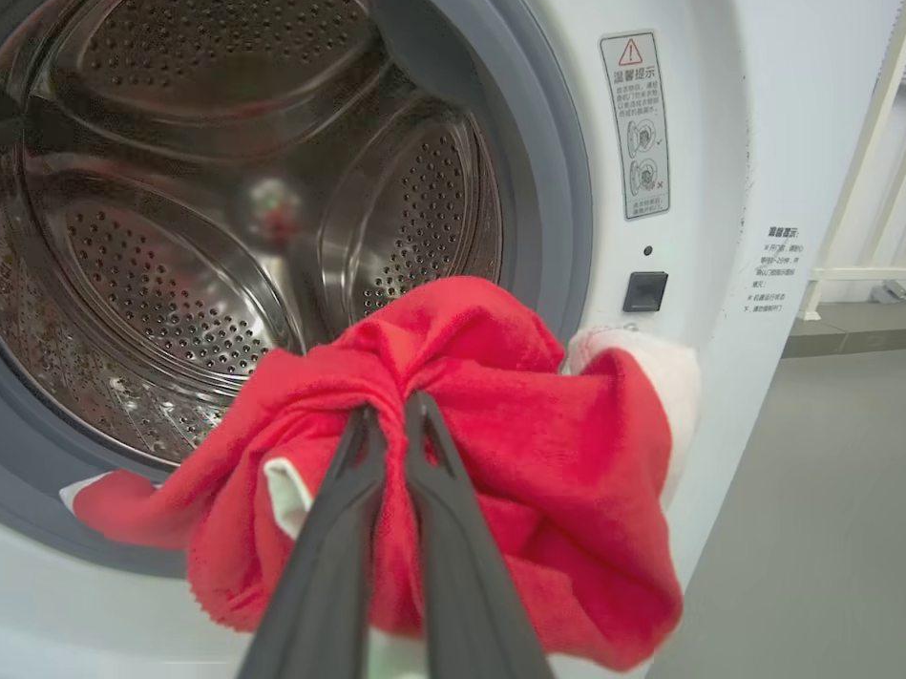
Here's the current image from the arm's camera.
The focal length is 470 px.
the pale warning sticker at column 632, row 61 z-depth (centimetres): 19.4
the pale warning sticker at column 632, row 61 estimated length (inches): 3.1
